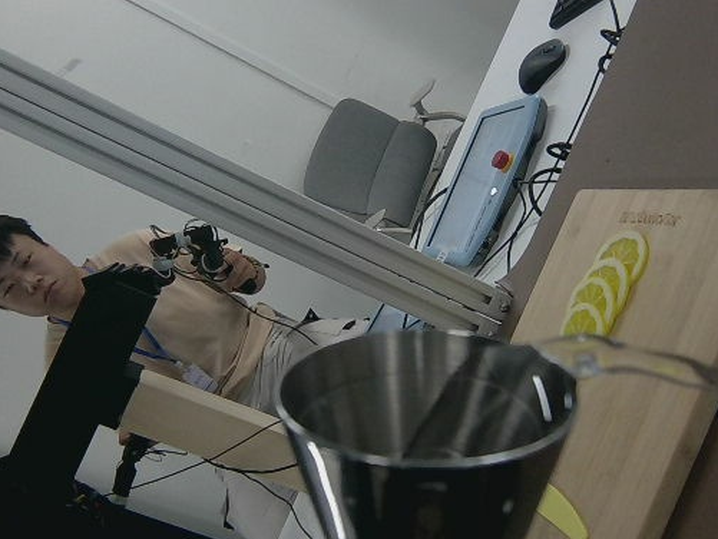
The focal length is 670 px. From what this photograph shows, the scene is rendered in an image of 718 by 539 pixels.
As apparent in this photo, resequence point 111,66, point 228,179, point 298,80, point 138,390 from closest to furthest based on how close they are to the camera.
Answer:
point 228,179, point 138,390, point 111,66, point 298,80

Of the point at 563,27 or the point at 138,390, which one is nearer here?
the point at 563,27

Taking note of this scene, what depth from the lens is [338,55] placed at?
2.623 m

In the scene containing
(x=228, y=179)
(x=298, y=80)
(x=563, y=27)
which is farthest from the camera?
(x=298, y=80)

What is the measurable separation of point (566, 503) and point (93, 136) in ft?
1.589

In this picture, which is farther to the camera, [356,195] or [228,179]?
[356,195]

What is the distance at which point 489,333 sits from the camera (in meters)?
0.685

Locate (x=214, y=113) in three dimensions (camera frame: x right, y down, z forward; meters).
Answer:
(-0.549, -0.591, 2.515)

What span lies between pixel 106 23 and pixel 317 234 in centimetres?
214.0

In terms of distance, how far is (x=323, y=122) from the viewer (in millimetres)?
2625

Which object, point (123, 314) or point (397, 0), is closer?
point (123, 314)

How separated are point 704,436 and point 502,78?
103.6 centimetres

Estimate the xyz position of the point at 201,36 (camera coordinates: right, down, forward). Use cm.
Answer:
(-59.1, -87.4, 247.4)

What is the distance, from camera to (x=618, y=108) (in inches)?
26.03

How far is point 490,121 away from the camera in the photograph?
1197 mm

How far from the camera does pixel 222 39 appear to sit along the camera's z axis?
8.177 feet

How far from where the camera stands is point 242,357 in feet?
5.689

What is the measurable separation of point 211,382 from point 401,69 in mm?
1565

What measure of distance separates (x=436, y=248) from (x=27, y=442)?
0.797 metres

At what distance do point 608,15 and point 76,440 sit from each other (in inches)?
45.34

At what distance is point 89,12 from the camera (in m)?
2.376

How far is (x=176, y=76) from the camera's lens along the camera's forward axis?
246.9 centimetres

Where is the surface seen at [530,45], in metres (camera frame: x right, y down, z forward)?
(0.330, -0.430, 1.261)
